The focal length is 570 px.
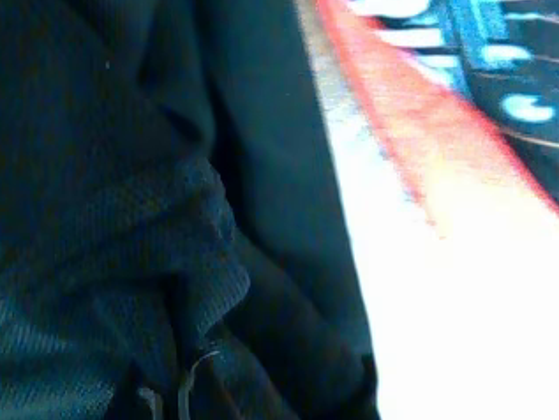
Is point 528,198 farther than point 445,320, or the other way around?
point 445,320

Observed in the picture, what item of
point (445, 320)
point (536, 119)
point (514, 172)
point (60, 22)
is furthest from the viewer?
point (445, 320)

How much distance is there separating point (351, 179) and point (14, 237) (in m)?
0.09

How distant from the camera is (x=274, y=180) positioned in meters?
0.15

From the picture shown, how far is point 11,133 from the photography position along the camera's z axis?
112 mm

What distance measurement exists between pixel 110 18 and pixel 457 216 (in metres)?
0.11

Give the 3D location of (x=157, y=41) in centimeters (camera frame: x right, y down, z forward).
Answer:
(-2.8, -3.8, 12.6)

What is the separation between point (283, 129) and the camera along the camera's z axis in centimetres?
14.8

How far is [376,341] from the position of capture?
0.650ft

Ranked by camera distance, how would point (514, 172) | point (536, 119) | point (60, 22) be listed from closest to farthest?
point (60, 22) → point (536, 119) → point (514, 172)

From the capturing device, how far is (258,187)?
0.15m

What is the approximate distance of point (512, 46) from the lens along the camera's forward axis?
0.12 meters

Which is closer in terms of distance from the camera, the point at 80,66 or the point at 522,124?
the point at 80,66

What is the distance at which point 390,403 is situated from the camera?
0.704 ft

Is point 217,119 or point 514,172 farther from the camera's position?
point 514,172

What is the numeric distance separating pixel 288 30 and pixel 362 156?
0.139ft

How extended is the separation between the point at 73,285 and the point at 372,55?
0.286 ft

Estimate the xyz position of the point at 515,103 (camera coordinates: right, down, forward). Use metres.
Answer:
(0.049, -0.023, 0.132)

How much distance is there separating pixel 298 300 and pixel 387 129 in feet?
0.17

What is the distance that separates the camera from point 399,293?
191 mm

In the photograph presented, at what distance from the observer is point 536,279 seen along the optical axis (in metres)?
0.20

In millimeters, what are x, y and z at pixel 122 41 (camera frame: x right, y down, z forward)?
(-34, -37, 120)
